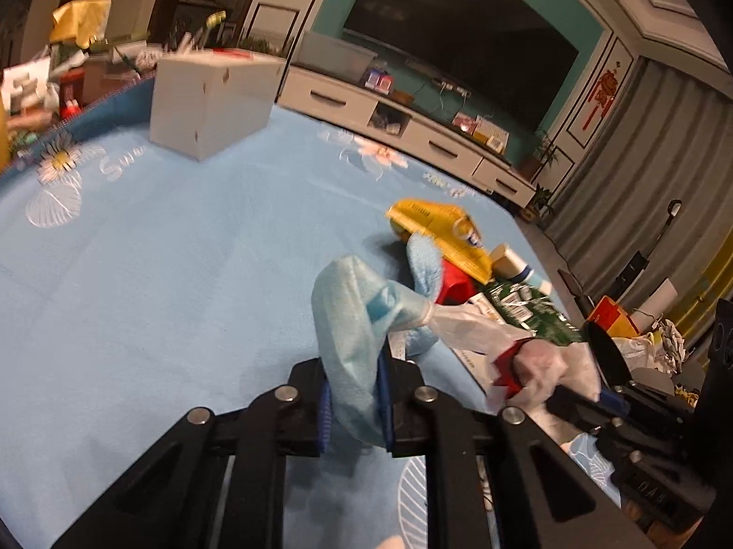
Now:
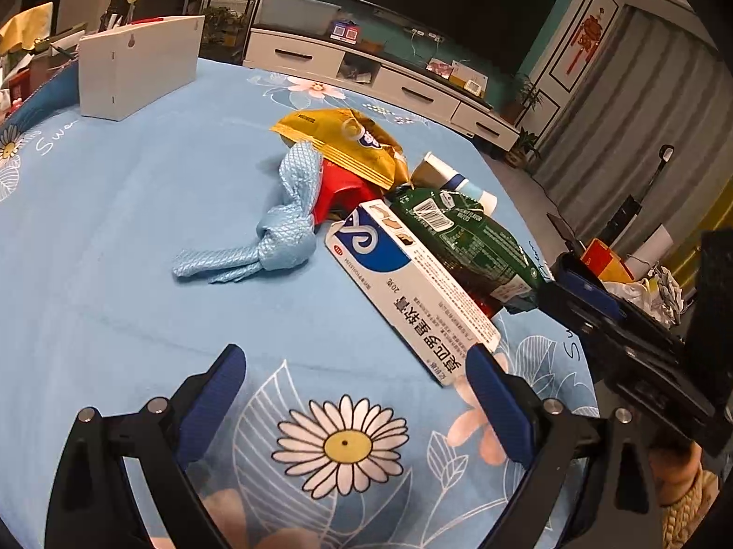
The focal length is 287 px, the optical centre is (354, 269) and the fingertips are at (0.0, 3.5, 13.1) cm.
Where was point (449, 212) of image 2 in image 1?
[528, 304]
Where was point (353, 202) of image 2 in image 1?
[461, 295]
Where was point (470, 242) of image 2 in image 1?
[545, 331]
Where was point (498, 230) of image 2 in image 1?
[564, 322]
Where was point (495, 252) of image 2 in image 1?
[562, 339]
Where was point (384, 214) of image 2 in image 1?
[486, 307]
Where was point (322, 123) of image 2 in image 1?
[436, 219]
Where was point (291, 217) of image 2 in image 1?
[426, 311]
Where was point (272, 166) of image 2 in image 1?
[377, 246]
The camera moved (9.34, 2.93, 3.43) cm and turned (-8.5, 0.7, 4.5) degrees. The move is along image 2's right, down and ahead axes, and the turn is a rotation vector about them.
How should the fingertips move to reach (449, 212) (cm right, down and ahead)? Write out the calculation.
Same point in image 1: (528, 304)
Lens distortion: too large to triangulate
Depth ≈ 21.2 cm
Right of the camera ≈ 7.5 cm
Down from the camera ≈ -4.4 cm
Offset = (right, down, depth) - fingertips = (7.5, -4.4, 21.2) - (0.0, 3.5, 13.1) = (7.5, -7.9, 8.1) cm
Between the fingers? no
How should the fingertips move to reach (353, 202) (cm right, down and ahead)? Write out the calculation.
Same point in image 1: (461, 295)
Lens distortion: small
Corrected for the turn = (461, 295) rotated by (8.5, -0.7, -4.5) degrees = (457, 244)
Parallax in x = 457 - 353 = 104 px
Pixels from centre = 457 - 354 = 103 px
Depth = (focal length * move right - pixels from centre * move ahead) / parallax = (287 * 9.34 - 103 * 3.43) / 104 = (2680.58 - 353.29) / 104 = 2327.29 / 104 = 22.4 cm
Right of the camera = (x - centre x) * depth / focal length = (353 - 354) * 22.4 / 287 = -0.1 cm
Down from the camera = (y - centre y) * depth / focal length = (202 - 269) * 22.4 / 287 = -5.2 cm
Offset = (right, down, depth) - fingertips = (-0.1, -5.2, 22.4) - (0.0, 3.5, 13.1) = (-0.1, -8.7, 9.3) cm
Between the fingers? no
